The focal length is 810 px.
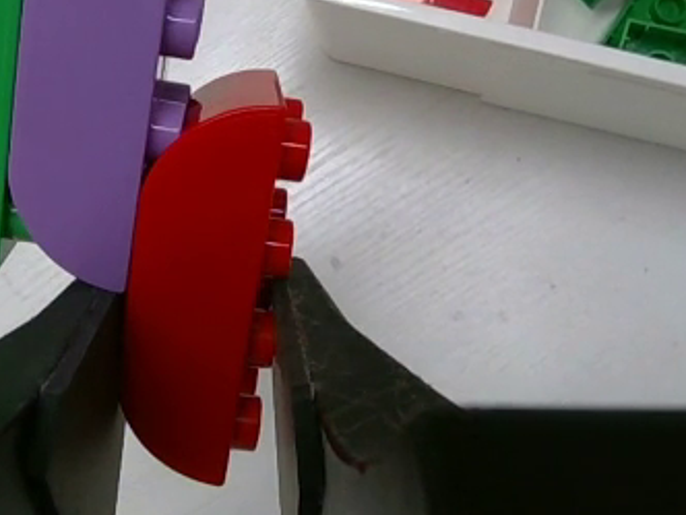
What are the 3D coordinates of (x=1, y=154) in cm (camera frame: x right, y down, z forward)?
(-4.9, -1.5, 11.0)

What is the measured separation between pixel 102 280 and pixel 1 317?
0.827 feet

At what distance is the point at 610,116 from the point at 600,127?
0.062ft

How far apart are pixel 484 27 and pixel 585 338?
0.15m

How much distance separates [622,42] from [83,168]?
0.906ft

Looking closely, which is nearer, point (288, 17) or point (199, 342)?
point (199, 342)

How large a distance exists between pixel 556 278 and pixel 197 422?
0.25 metres

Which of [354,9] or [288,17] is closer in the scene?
[354,9]

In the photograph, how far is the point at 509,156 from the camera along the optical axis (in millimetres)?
356

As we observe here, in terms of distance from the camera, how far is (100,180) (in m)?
0.11

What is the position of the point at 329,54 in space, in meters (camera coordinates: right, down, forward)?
(-0.006, -0.088, 0.349)

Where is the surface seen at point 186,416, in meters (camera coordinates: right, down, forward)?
(-0.025, 0.025, 0.128)

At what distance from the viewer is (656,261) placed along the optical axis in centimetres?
35.5

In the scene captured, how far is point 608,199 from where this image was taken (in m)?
0.36

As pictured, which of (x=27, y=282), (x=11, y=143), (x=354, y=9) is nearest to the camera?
(x=11, y=143)

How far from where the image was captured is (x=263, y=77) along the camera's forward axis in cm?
12.9

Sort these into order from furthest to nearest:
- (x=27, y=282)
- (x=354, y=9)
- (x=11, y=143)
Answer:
(x=27, y=282)
(x=354, y=9)
(x=11, y=143)

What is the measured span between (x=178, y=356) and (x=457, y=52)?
0.20 meters

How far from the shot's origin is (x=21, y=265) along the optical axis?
344 millimetres

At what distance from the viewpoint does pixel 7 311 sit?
1.125ft

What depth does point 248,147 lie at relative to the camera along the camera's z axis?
0.371ft

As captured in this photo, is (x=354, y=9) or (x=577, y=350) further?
(x=577, y=350)

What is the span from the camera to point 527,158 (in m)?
0.36
